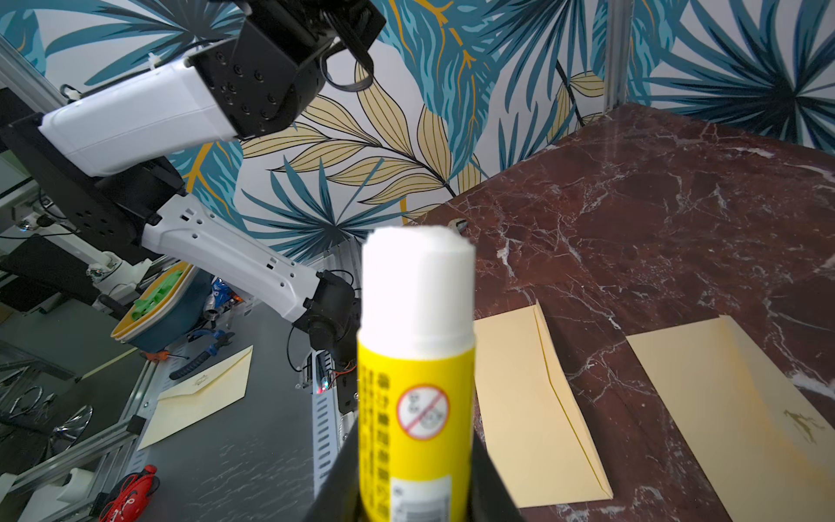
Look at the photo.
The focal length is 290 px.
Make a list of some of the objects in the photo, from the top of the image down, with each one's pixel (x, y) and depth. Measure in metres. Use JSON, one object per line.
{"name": "green object", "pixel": [142, 307], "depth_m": 0.716}
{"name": "blue pliers", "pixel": [222, 337], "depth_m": 0.659}
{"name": "beige envelope", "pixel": [214, 388], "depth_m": 0.577}
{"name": "beige envelope", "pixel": [539, 442], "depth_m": 0.332}
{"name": "white tape roll", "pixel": [76, 490], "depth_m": 0.534}
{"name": "red tool", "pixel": [128, 499], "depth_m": 0.446}

